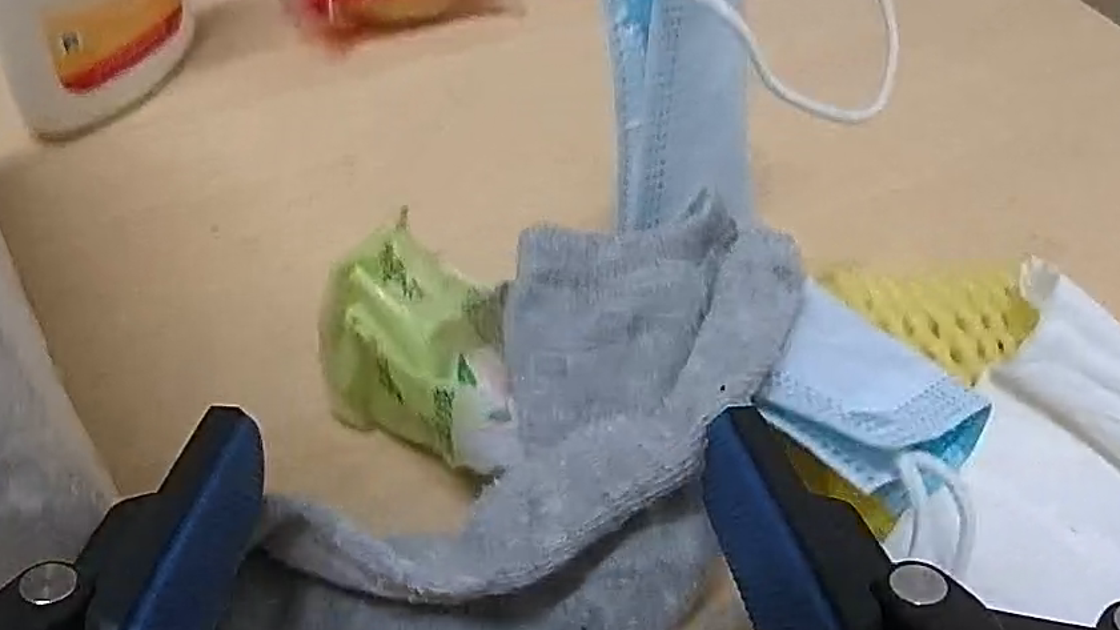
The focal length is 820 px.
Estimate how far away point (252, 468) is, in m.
0.10
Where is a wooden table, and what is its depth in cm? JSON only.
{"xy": [1075, 132], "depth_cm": 26.5}
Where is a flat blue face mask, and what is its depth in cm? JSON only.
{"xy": [875, 398], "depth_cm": 13.5}
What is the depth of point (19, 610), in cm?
6.5
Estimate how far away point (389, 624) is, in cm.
12.7
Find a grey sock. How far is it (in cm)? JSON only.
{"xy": [556, 478], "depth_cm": 11.8}
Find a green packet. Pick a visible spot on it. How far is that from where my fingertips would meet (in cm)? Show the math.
Where the fingertips would meet: at (478, 419), depth ≈ 13.1 cm
Green packet: at (402, 345), depth ≈ 14.4 cm
Ahead = object depth - fingertip depth = 14.4 - 13.1 = 1.3 cm
Right of the fingertips ≈ -1.3 cm
Down from the fingertips ≈ -1.0 cm
Total distance = sqrt(ahead^2 + right^2 + down^2) = sqrt(1.3^2 + (-1.3)^2 + (-1.0)^2) = 2.1 cm
